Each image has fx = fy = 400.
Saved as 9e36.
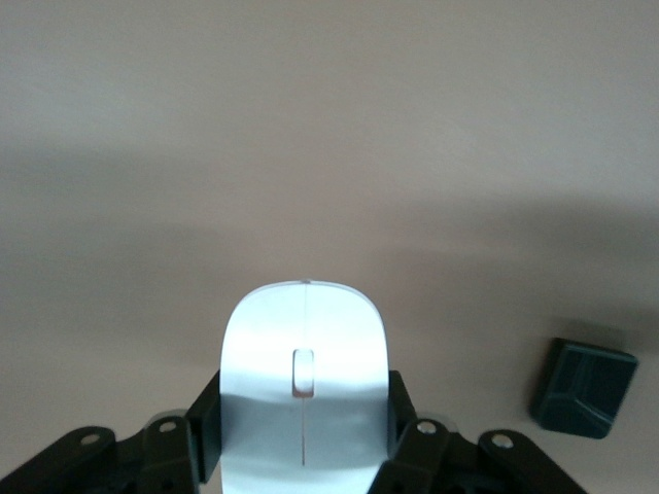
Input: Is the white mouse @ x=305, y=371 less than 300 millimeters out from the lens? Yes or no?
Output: Yes
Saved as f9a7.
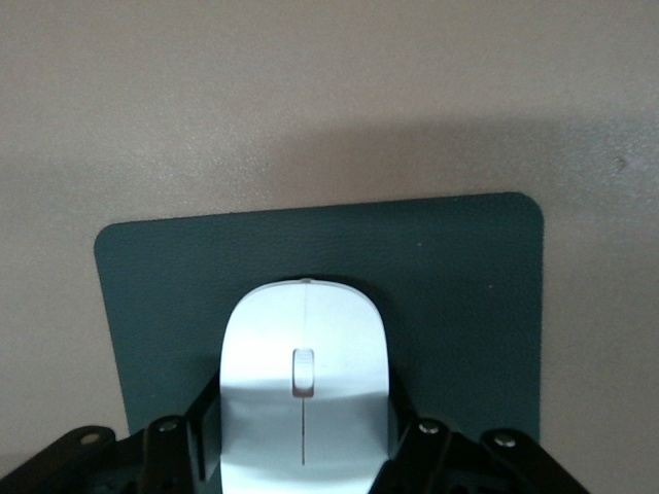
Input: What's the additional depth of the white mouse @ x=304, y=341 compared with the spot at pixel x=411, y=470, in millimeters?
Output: 45
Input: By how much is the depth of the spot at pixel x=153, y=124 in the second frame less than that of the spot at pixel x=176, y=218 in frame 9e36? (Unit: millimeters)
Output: 170
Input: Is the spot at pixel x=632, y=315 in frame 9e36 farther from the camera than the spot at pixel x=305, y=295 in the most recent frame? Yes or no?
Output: Yes
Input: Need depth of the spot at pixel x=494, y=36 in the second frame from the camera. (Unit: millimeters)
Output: 130
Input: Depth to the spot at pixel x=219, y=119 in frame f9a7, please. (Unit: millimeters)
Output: 140
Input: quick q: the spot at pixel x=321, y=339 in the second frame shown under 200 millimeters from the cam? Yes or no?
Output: Yes
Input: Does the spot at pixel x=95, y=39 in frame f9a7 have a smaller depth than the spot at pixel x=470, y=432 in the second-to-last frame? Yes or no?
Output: Yes
